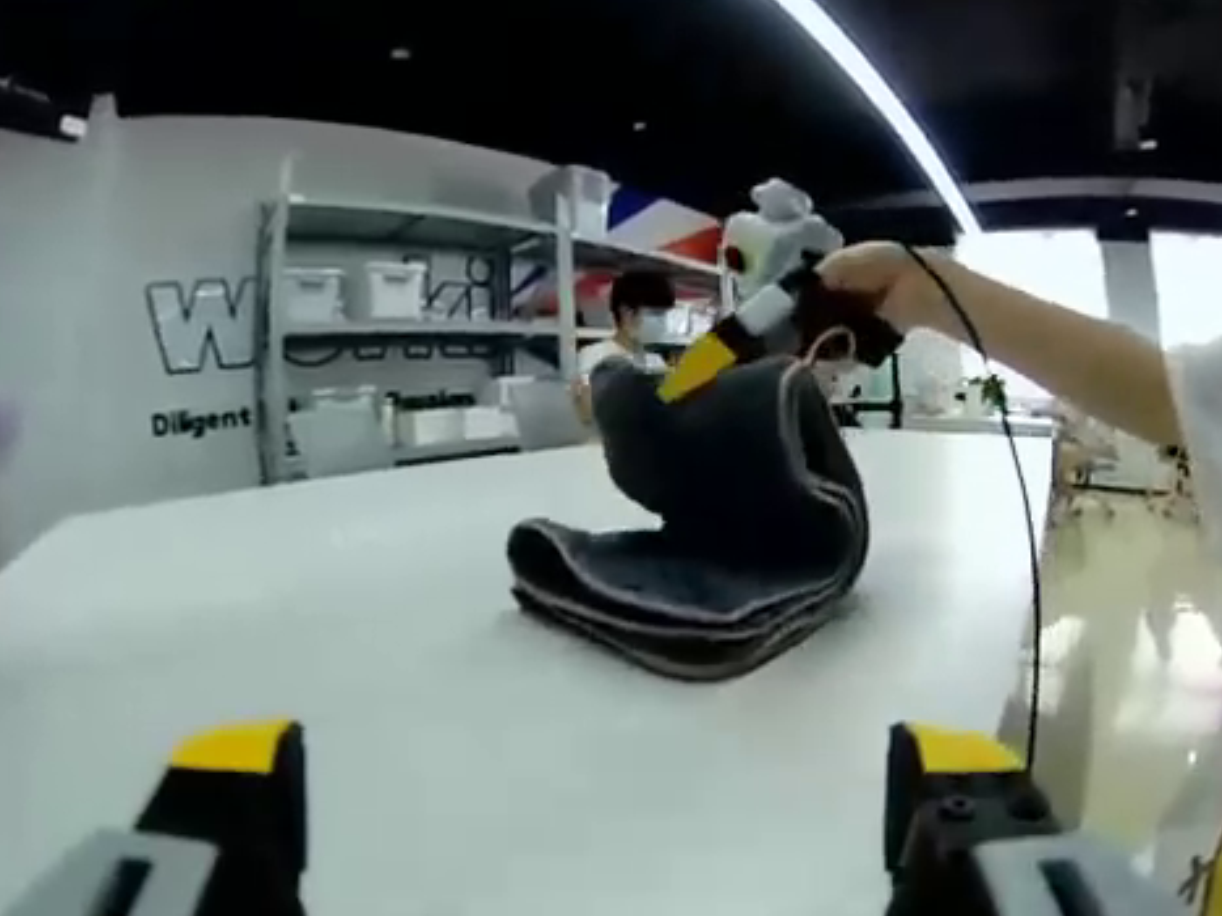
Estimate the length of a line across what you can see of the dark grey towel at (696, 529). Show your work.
Real size ~ 18.2 cm
Endpoints: (632, 659), (781, 359)
Size in the image = sqrt((781 - 632)**2 + (659 - 359)**2) = 335 px
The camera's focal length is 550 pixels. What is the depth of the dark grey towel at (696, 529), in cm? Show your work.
Depth = focal length * real size / size in the image = 550 * 18.2 / 335 = 29.9 cm
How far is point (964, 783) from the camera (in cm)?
7.6
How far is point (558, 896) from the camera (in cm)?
12.5
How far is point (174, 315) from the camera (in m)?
1.880
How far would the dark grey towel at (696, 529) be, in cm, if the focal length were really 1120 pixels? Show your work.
Depth = focal length * real size / size in the image = 1120 * 18.2 / 335 = 60.8 cm
